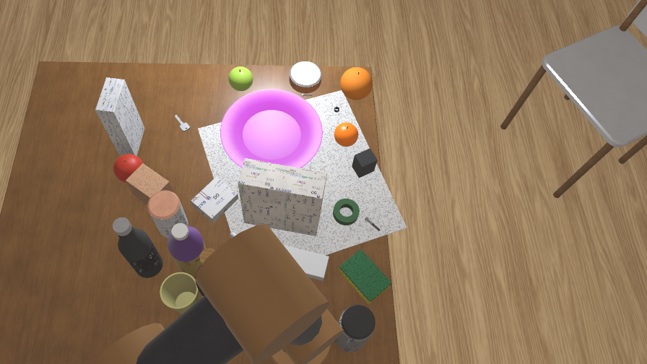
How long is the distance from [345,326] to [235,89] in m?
0.687

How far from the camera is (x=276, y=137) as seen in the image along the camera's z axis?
4.383 ft

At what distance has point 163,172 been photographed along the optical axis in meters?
1.276

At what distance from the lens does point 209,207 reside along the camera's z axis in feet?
3.977

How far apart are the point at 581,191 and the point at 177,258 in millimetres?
1872

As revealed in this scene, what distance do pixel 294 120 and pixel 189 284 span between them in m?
0.494

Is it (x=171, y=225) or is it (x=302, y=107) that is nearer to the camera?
(x=171, y=225)

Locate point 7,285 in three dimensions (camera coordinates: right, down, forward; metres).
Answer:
(-0.669, 0.220, 1.131)

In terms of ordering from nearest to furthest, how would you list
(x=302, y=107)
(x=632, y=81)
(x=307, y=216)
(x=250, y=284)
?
1. (x=250, y=284)
2. (x=307, y=216)
3. (x=302, y=107)
4. (x=632, y=81)

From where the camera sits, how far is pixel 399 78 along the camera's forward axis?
2.495 m

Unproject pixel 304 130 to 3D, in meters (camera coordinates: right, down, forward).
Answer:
(-0.048, -0.130, 1.348)

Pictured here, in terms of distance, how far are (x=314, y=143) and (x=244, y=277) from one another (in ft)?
2.582

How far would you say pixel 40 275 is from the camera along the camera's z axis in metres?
1.145

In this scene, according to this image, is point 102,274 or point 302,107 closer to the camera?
point 102,274

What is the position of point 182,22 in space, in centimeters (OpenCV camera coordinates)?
(-67.6, -76.6, 255.3)

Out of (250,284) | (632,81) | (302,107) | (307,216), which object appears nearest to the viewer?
(250,284)

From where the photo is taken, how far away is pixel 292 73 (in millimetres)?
1394

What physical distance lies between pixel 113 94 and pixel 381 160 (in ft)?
4.435

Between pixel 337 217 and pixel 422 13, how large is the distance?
179.2 cm

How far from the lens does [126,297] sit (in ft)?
3.730

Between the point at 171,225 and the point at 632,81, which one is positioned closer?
the point at 171,225

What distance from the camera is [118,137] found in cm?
120.7

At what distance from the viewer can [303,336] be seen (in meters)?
0.798
